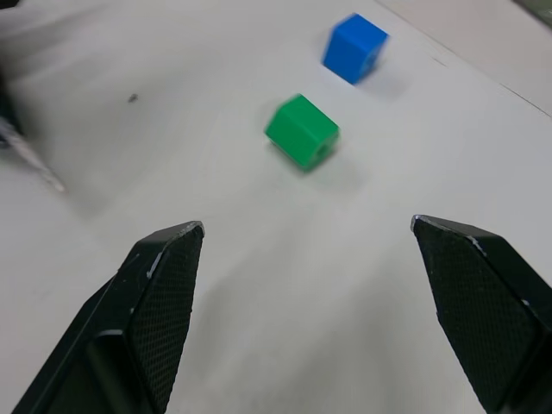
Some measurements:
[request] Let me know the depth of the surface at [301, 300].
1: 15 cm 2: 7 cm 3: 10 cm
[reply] 1: 15 cm
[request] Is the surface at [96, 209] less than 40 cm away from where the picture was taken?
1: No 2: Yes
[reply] 2: Yes
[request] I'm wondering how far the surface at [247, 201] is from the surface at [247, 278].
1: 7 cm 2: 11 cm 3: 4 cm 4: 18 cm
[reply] 3: 4 cm
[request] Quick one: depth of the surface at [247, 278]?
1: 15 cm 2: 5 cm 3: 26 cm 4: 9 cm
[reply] 1: 15 cm
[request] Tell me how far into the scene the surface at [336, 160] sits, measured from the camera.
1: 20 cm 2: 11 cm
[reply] 1: 20 cm
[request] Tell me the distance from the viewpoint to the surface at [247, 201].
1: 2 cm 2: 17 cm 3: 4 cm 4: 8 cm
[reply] 2: 17 cm
